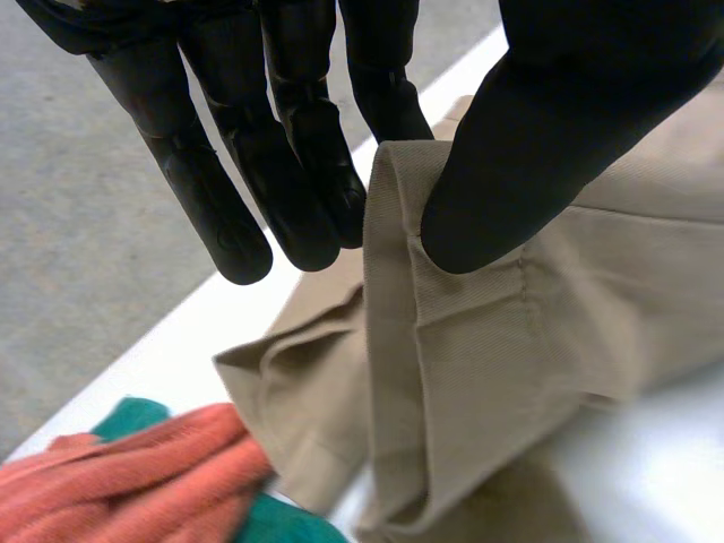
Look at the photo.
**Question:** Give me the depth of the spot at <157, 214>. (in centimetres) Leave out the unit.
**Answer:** 66.3

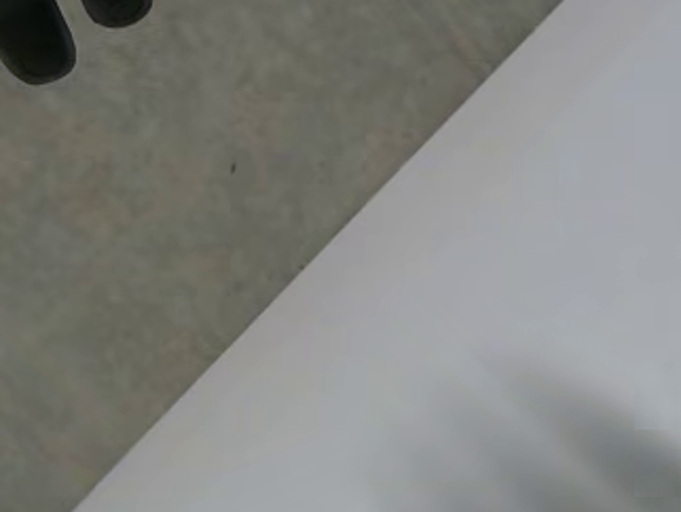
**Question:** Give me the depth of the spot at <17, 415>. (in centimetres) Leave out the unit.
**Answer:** 66.6

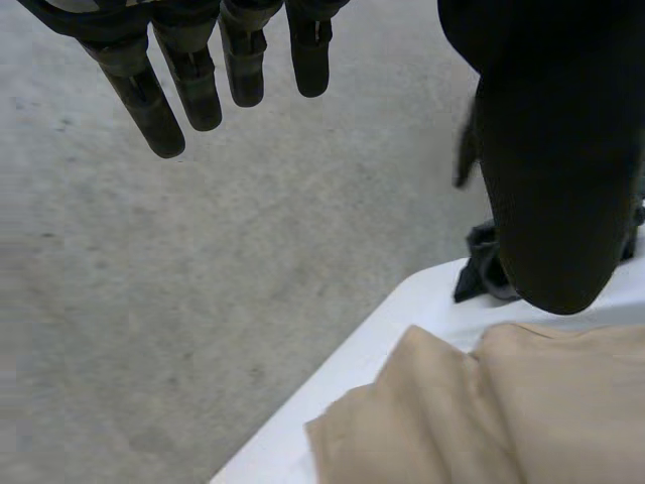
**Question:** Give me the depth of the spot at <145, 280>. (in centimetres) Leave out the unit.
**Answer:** 60.9

